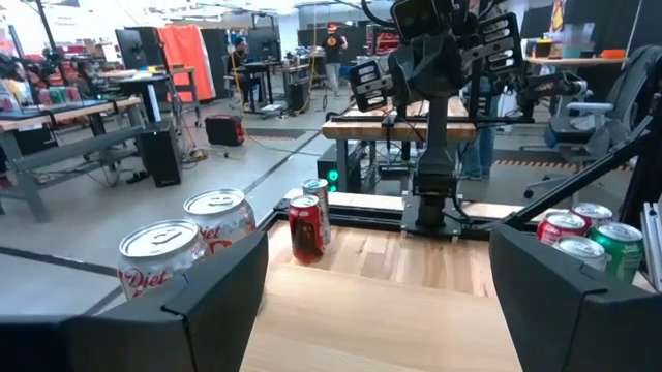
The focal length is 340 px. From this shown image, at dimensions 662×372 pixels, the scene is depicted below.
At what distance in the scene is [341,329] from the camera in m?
0.328

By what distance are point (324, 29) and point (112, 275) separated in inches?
179.47

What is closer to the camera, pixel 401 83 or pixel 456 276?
pixel 401 83

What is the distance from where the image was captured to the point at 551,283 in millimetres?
74

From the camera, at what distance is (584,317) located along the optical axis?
0.064 meters

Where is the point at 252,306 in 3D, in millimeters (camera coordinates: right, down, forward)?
(-23, 34, 98)

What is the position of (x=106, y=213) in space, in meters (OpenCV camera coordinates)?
(-1.977, 0.214, 2.894)

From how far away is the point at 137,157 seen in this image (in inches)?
158.56

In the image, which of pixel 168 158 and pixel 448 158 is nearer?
pixel 448 158

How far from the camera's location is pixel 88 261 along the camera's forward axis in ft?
7.236

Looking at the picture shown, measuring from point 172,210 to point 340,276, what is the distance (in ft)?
9.458

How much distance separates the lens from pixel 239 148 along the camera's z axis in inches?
179.48

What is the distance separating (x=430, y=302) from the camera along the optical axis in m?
0.358

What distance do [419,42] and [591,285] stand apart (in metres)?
0.358

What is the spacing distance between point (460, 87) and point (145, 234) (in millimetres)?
336

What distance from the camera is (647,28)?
2.989m

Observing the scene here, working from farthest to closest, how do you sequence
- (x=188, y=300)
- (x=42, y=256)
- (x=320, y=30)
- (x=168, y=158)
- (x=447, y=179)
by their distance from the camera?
(x=320, y=30) > (x=168, y=158) > (x=42, y=256) > (x=447, y=179) > (x=188, y=300)

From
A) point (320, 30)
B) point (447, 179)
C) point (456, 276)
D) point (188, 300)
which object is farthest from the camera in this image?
point (320, 30)

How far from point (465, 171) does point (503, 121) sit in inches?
54.28

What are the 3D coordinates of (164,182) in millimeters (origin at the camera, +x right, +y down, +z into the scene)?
(-1763, -68, 3504)

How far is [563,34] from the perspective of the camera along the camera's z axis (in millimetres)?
3688

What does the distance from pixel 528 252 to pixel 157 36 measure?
529.6cm
